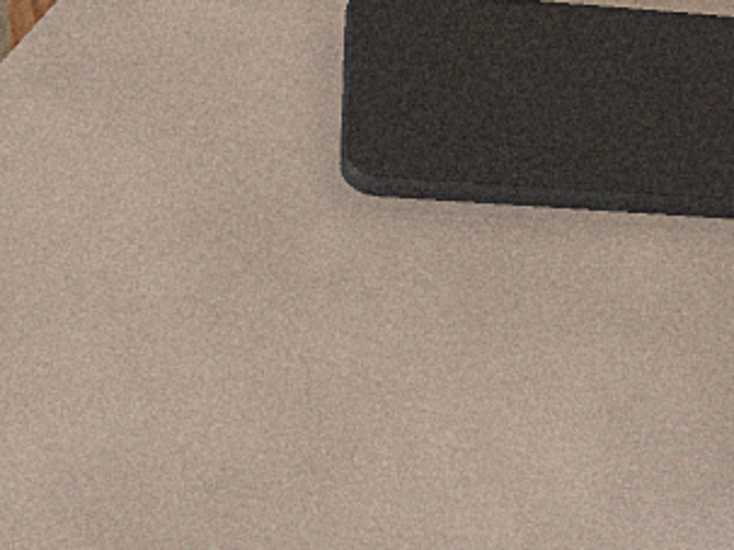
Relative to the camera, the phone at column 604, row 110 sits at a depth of 46 cm.
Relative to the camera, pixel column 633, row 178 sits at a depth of 45 cm.
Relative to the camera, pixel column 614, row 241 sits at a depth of 45 cm.
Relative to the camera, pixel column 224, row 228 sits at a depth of 44 cm.
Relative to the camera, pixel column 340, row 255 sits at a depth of 44 cm.
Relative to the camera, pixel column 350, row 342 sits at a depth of 42 cm.
